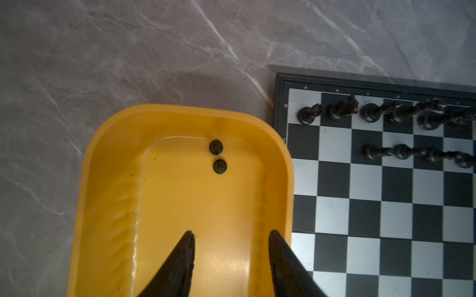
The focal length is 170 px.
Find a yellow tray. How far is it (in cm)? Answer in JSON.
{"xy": [102, 179], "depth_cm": 14.0}
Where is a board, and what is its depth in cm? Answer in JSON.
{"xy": [334, 213], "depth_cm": 17.8}
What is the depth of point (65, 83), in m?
0.195
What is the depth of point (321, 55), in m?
0.209
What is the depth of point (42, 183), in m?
0.189
